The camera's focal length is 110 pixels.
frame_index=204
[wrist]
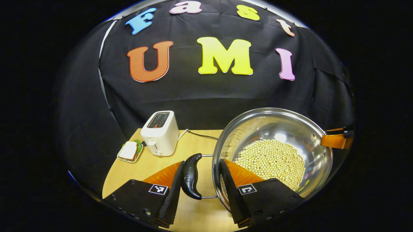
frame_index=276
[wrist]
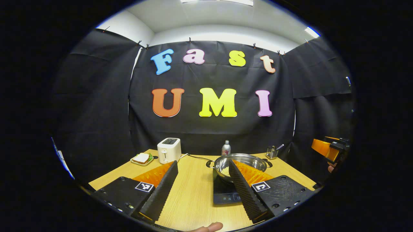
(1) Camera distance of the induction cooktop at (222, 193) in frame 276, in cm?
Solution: 28.9 cm
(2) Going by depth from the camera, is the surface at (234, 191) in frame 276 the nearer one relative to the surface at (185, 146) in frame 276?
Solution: yes
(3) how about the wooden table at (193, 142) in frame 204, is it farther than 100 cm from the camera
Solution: no
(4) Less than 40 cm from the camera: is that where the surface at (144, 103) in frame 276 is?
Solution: no
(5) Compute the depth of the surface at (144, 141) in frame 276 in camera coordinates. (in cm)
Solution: 84.6 cm
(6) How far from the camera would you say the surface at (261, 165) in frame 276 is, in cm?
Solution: 38.7 cm
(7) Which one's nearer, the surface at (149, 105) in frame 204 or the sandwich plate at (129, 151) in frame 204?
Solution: the sandwich plate at (129, 151) in frame 204
